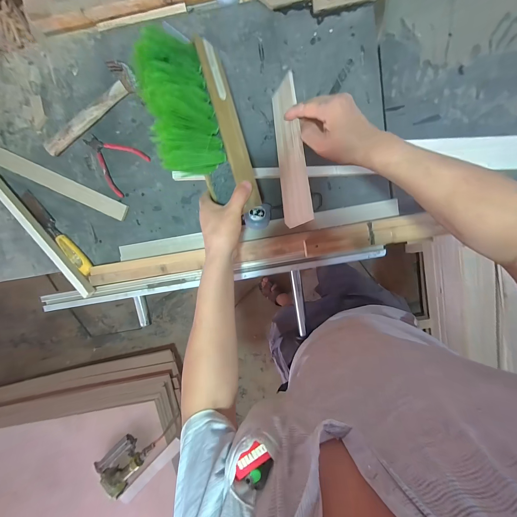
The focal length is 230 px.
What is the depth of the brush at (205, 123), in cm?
39.5
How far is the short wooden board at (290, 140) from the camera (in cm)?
39.1
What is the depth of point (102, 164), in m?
0.54
